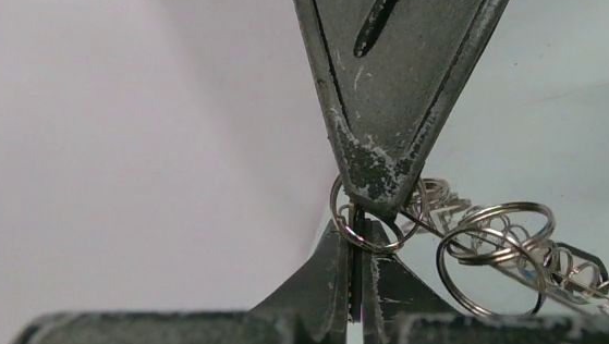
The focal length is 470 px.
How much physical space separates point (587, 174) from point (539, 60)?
0.15 meters

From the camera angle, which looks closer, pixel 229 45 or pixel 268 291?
pixel 229 45

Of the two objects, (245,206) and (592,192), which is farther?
(245,206)

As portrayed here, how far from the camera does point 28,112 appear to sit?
616 mm

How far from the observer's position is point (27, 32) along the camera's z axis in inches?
23.99

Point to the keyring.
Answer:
(490,250)

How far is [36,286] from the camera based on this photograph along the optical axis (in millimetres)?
633

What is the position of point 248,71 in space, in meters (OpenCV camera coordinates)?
(-0.081, -0.151, 0.718)

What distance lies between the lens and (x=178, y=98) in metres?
0.68

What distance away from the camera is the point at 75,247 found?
25.44 inches

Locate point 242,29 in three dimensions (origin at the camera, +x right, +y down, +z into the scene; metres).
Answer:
(-0.090, -0.211, 0.709)

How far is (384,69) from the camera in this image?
103 millimetres

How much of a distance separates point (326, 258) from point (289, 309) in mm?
30

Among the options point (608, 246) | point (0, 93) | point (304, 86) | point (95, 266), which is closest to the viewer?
point (608, 246)

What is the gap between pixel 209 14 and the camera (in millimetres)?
688

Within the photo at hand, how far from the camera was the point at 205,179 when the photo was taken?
27.76 inches

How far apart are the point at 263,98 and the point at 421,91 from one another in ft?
2.10

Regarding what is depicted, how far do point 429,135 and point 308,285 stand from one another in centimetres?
4.1
